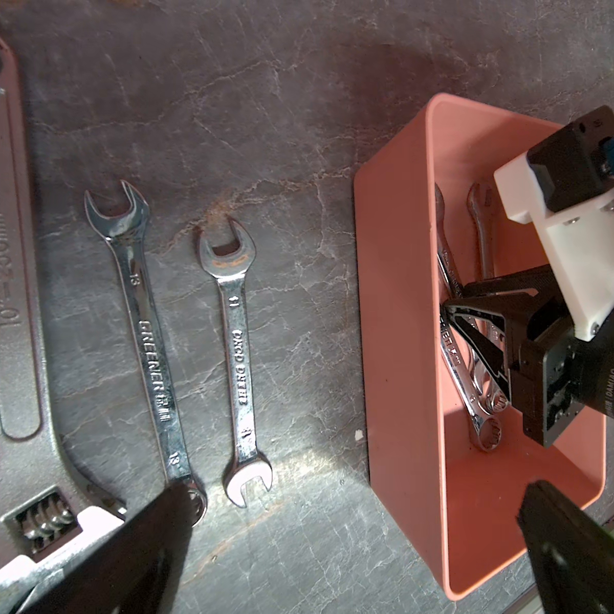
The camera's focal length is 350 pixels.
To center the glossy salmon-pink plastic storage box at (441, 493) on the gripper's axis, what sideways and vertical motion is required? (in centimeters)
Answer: Shift 4.0 cm right and 6.2 cm down.
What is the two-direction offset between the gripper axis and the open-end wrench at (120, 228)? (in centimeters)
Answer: Move 11.4 cm left and 4.4 cm up.
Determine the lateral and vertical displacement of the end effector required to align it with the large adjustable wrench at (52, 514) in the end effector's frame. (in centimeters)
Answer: Move 13.4 cm left and 5.7 cm down.
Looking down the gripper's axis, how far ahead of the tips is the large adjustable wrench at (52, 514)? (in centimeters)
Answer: About 3.3 cm along the axis.
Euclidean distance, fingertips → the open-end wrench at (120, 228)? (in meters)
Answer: 0.158 m.
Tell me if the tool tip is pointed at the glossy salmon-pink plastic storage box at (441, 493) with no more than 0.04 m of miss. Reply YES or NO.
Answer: NO
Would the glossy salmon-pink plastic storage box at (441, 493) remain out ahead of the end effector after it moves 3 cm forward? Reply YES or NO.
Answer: YES
